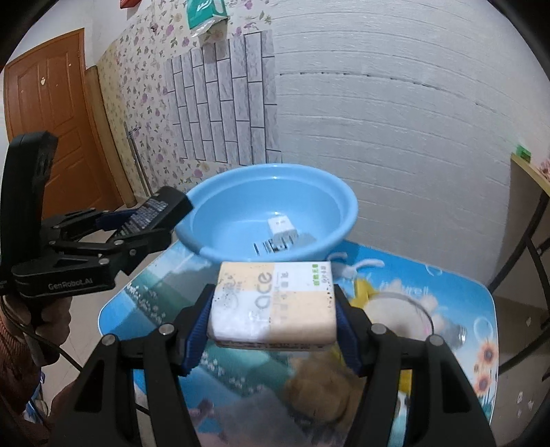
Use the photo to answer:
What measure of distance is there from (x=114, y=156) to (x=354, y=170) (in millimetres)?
1940

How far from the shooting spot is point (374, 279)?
0.273 metres

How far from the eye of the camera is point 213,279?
296mm

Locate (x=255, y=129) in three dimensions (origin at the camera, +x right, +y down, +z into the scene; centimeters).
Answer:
(-7.1, -41.2, 77.5)

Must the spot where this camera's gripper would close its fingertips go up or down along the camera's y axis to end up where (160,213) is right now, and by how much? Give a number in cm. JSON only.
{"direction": "up", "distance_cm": 5.3}

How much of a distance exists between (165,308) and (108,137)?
6.336 ft

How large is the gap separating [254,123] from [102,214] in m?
0.736

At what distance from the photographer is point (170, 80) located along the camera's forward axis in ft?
2.534

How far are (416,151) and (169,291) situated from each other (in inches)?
29.56

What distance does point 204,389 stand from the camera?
168 millimetres

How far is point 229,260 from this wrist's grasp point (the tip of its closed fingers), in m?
0.076

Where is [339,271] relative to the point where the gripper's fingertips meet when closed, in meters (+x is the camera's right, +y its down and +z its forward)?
(0.089, 0.017, 0.145)

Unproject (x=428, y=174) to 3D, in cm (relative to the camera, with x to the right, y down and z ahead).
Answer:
(52.2, -19.2, 54.6)

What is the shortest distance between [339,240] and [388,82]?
0.585 metres

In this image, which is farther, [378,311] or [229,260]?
[229,260]

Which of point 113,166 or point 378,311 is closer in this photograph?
point 378,311

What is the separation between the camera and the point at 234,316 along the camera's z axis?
0.093 m

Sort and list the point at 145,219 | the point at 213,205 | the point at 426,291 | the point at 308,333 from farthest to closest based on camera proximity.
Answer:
1. the point at 213,205
2. the point at 426,291
3. the point at 145,219
4. the point at 308,333

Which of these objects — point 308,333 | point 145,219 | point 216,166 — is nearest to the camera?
point 308,333

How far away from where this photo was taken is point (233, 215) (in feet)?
1.264

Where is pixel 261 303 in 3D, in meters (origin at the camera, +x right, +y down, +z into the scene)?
(-0.006, 0.035, 0.097)

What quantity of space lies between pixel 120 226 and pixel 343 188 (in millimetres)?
289

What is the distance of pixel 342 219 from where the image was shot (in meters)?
0.251

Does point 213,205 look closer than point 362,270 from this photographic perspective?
No

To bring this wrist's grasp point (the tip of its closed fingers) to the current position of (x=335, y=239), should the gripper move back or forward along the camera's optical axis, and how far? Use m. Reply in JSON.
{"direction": "forward", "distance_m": 0.078}

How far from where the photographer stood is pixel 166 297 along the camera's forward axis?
10.62 inches

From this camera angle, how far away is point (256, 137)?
2.610 feet
